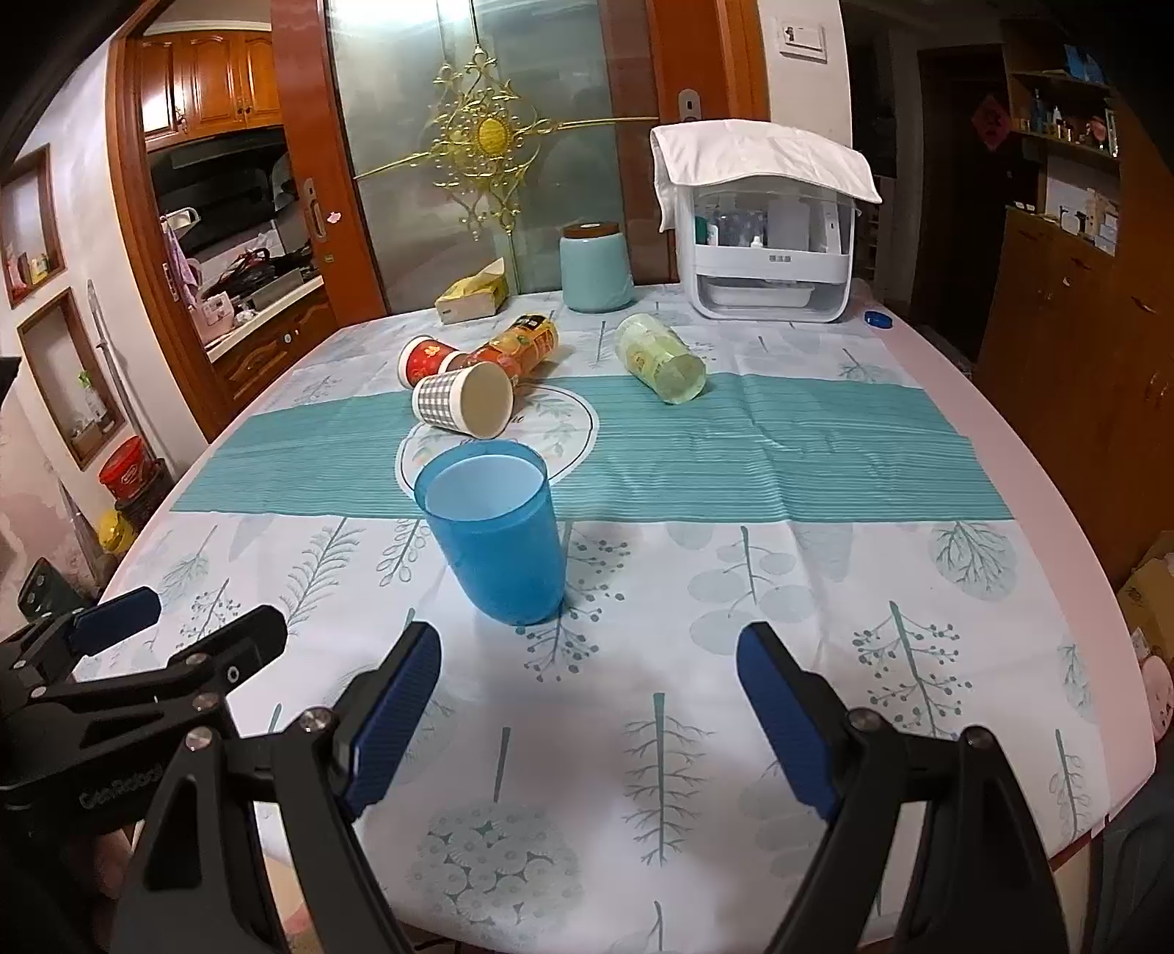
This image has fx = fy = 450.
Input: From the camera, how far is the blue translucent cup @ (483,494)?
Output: 221 millimetres
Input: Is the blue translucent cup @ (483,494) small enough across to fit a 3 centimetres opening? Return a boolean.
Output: false
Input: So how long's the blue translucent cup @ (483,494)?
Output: 110 millimetres
